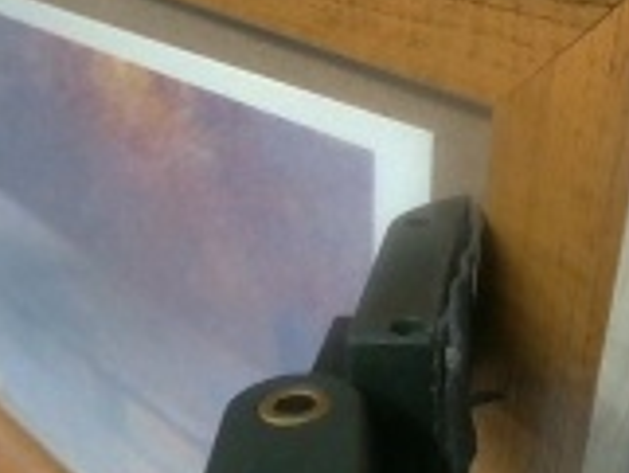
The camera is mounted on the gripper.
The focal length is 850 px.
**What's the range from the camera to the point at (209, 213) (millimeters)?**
159 mm

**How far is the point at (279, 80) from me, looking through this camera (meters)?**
0.124 m

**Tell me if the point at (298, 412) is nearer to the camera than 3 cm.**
no

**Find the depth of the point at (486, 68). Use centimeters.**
8.8 cm

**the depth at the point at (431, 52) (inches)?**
3.7 in

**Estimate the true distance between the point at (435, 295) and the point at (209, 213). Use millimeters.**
87 mm

